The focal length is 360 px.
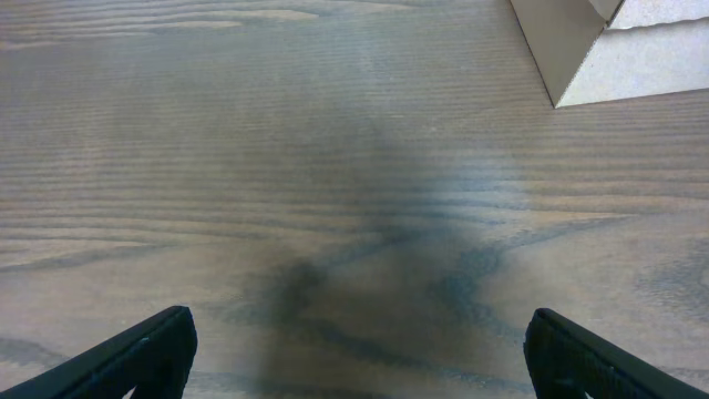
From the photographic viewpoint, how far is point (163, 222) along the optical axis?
0.702 feet

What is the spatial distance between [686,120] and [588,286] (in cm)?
12.5

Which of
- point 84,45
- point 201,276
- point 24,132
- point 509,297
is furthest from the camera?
point 84,45

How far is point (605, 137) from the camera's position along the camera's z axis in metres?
0.210

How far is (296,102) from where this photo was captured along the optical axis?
24.3 centimetres

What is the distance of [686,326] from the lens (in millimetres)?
164

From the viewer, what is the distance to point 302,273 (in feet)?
0.631

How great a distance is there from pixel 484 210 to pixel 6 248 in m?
0.285

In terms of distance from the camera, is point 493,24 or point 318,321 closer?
point 318,321

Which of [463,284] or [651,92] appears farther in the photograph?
[651,92]

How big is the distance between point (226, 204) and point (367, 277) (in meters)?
0.095

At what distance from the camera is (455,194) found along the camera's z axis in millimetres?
204

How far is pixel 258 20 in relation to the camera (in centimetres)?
28.3

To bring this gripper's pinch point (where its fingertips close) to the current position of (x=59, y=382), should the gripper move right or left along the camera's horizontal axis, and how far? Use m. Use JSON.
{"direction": "left", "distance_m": 0.047}

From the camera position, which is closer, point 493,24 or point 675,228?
point 675,228

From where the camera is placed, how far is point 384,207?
204 millimetres

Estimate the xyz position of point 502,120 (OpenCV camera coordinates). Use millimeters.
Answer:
(89, -49, 222)

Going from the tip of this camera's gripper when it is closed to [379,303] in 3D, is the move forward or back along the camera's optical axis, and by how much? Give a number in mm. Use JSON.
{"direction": "forward", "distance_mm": 87}

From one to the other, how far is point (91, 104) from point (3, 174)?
7.2 centimetres

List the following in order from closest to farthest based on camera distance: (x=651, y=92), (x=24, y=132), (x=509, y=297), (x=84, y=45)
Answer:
(x=509, y=297) < (x=651, y=92) < (x=24, y=132) < (x=84, y=45)

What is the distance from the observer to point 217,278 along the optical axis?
196 mm

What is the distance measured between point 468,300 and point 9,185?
0.299 m

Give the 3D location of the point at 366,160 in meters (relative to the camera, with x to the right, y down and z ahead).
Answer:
(0.005, -0.024, 0.219)

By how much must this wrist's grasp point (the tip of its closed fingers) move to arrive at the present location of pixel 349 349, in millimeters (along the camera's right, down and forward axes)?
(-3, 39, 79)

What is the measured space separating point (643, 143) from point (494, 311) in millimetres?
135

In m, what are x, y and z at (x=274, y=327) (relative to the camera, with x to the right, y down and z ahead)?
(-0.042, 0.065, 0.182)

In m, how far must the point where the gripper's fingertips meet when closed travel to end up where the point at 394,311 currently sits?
0.089
